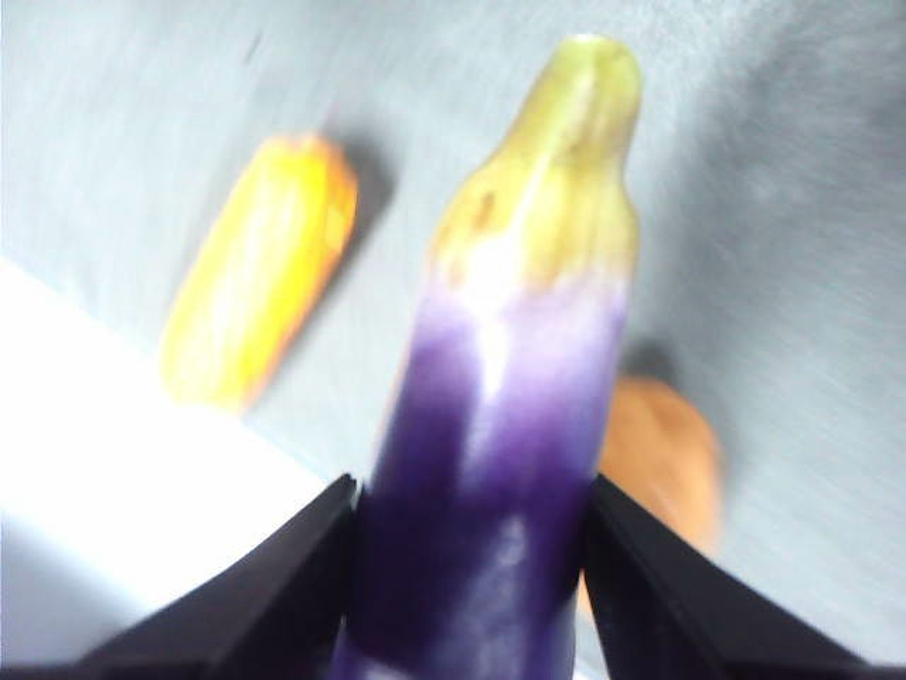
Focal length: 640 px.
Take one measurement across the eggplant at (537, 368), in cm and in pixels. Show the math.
True span ≈ 3.3 cm
Endpoints: (410, 349), (612, 380)
Span in the image = √((612 - 410)² + (380 - 349)²) = 204 px
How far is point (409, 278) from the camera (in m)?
0.278
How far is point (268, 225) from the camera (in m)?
0.241
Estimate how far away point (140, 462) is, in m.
0.314
